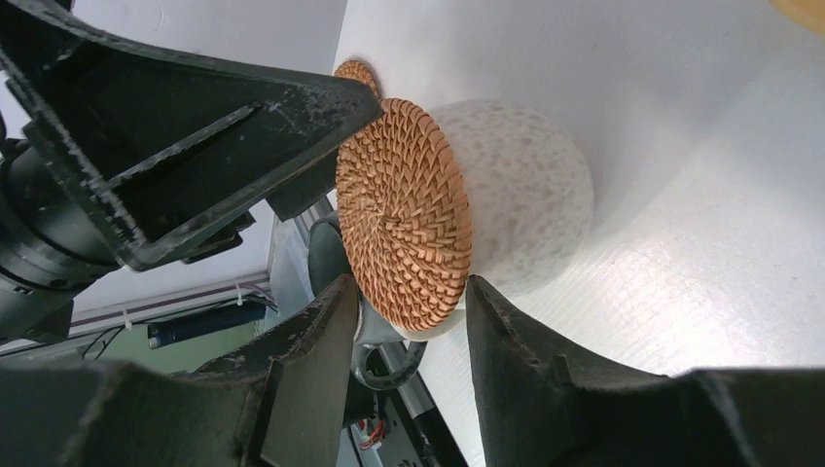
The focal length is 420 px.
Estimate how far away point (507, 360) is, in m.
0.085
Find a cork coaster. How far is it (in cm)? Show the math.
Pixel: (399, 182)
Opposite edges: (389, 99), (420, 330)
Span in the image = √((420 - 389)² + (330 - 99)²) = 233 px
True span ≈ 9.2 cm
Depth = focal length × true span / span in the image = 420 × 9.2 / 233 = 16.6 cm
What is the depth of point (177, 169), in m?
0.128
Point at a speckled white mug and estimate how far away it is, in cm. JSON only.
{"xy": [528, 182], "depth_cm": 15.7}
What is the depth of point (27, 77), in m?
0.112
